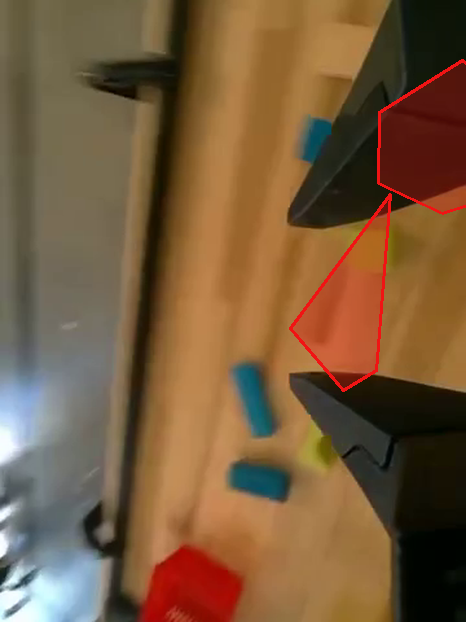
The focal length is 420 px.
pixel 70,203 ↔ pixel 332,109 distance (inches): 61.7
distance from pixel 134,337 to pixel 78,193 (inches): 54.5
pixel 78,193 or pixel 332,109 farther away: pixel 78,193
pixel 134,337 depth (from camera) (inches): 18.2
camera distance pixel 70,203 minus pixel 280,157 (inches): 52.7
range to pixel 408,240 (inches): 12.8
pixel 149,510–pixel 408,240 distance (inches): 18.5
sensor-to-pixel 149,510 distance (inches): 21.9
